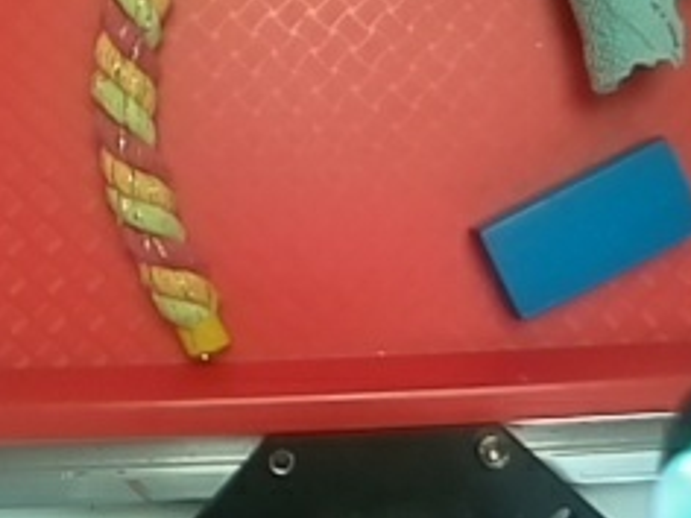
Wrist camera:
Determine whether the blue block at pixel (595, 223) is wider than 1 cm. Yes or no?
Yes.
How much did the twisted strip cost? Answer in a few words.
Can't tell from the photo.
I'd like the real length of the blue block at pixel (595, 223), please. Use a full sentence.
Based on the photo, the length of the blue block at pixel (595, 223) is estimated at 6.3 cm.
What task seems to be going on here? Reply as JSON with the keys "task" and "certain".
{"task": "possibly picking up or sorting items in a tray", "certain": false}
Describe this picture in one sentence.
A red tray with a patterned surface holds a multicoloured twisted strip, a blue rectangular block and part of a teal textured item, with a black bracket and metal rail below.
